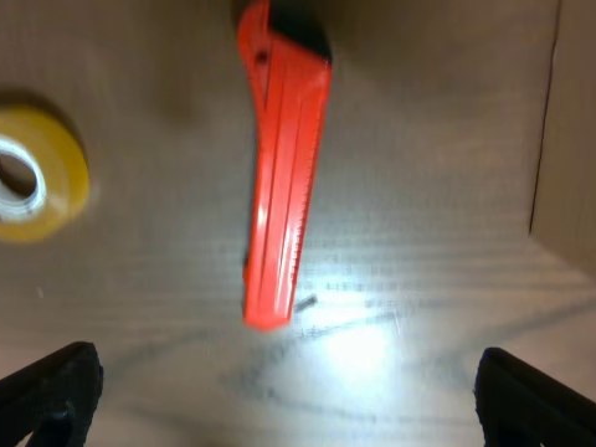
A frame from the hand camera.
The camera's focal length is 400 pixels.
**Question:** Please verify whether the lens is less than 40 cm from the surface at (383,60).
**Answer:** Yep

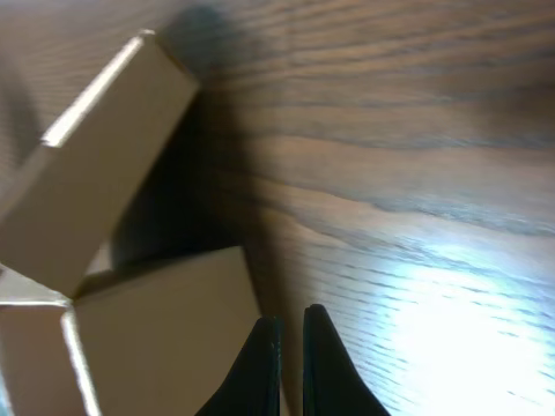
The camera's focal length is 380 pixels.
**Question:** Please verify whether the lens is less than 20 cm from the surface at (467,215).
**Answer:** Yep

